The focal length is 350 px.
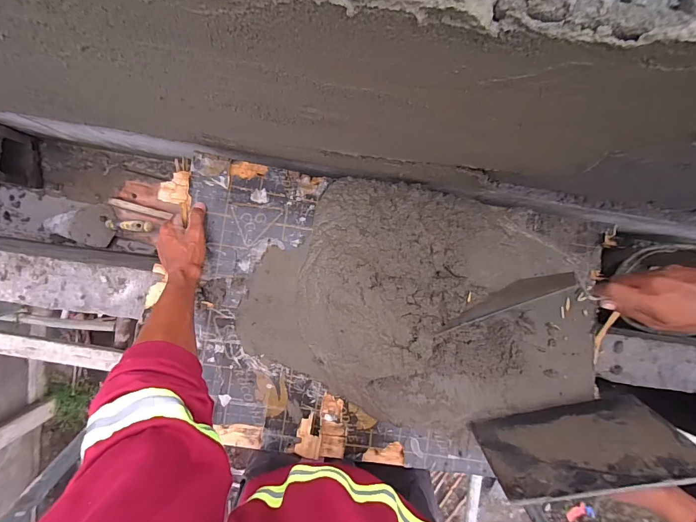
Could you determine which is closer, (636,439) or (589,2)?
(589,2)

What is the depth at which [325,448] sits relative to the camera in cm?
62.8

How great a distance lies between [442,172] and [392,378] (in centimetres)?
37.1

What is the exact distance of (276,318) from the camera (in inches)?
24.44

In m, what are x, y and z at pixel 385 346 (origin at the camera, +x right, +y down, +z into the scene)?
(0.062, 0.144, 0.594)

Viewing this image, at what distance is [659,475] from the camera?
0.491 m

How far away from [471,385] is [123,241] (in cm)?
87.9

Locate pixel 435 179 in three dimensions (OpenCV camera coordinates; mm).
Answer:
(156, -146, 634)

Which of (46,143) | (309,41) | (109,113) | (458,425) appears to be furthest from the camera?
(46,143)

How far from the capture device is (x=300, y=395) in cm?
61.7

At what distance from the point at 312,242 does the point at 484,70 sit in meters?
0.400

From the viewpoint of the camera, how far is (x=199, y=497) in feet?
0.880

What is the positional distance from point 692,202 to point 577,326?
0.275 m

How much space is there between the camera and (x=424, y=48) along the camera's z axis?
0.911 feet

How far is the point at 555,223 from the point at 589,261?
0.309 ft

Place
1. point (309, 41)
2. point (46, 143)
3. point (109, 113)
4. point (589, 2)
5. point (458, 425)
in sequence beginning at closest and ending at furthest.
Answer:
point (589, 2) → point (309, 41) → point (109, 113) → point (458, 425) → point (46, 143)

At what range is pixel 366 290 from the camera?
0.597 metres

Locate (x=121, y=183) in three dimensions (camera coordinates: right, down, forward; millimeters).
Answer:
(-580, -198, 879)

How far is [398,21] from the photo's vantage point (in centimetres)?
24.8

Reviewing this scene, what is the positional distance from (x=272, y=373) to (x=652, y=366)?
0.724 m

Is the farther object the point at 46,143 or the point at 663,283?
the point at 46,143

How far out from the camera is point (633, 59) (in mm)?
259

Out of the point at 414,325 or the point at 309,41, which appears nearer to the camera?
the point at 309,41
